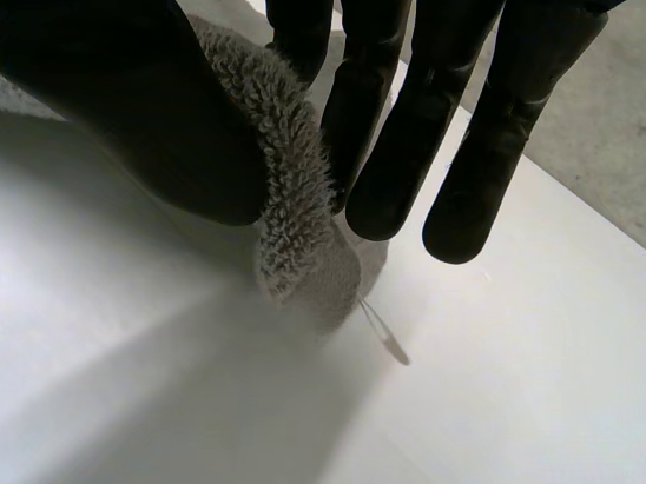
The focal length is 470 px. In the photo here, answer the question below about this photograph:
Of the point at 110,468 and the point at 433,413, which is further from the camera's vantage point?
the point at 433,413

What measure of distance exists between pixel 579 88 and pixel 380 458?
0.572 metres

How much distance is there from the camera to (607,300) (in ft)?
1.390

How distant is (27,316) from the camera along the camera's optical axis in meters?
0.162

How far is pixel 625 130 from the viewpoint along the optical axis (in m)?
0.583

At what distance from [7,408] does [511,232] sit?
1.309 ft

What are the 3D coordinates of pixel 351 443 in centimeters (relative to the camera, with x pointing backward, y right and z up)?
(-19.3, 1.2, -8.5)

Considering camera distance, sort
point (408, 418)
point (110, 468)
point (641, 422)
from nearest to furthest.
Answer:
point (110, 468)
point (408, 418)
point (641, 422)

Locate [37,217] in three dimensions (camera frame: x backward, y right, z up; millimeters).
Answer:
(-190, -120, 10)

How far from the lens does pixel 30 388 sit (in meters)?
0.149

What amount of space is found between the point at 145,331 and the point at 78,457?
5.0 centimetres

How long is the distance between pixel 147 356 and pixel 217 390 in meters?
0.030

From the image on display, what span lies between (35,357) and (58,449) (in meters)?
0.033

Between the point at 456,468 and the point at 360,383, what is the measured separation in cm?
5.8

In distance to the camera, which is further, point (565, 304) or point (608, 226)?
point (608, 226)

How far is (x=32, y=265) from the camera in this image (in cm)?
17.5

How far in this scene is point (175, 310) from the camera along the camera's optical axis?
0.632 feet

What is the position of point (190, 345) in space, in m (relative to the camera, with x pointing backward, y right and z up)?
(-0.186, -0.054, -0.042)

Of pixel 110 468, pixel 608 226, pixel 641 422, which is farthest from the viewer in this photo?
pixel 608 226

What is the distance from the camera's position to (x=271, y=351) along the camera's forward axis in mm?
203

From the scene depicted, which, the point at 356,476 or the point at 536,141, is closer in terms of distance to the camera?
the point at 356,476

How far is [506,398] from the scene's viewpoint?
0.261 meters

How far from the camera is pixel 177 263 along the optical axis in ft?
0.686
